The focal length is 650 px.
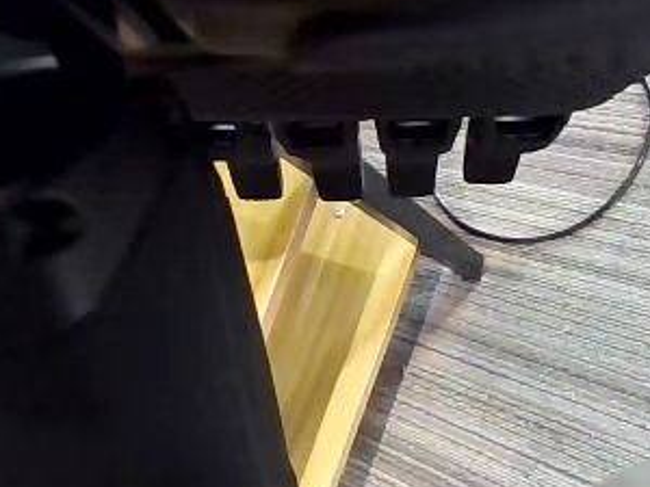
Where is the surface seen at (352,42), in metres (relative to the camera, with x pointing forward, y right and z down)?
(0.055, 0.002, -0.016)

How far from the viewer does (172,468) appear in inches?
2.05

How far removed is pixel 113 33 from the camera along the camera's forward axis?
0.055m

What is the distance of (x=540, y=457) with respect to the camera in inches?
21.83

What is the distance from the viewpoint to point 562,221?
59.8 cm

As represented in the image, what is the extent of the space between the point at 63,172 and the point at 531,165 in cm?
62.0

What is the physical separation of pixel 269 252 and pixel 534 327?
0.298 meters

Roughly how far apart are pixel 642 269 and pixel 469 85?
554 millimetres

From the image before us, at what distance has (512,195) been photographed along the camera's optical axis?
630 millimetres

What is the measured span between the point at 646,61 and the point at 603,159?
0.581 metres

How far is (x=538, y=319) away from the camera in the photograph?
58.7 centimetres

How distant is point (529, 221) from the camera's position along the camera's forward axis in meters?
0.613

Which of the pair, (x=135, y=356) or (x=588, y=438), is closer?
(x=135, y=356)

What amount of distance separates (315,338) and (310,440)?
3.49 inches

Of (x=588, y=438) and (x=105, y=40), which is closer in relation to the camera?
(x=105, y=40)

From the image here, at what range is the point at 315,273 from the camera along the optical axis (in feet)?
1.901

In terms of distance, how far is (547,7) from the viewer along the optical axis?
51 mm

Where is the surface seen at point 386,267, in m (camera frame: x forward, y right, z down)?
(0.562, 0.054, 0.022)

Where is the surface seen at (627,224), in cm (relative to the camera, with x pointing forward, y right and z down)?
(56.9, 26.7, -1.6)

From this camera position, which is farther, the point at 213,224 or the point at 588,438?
the point at 588,438
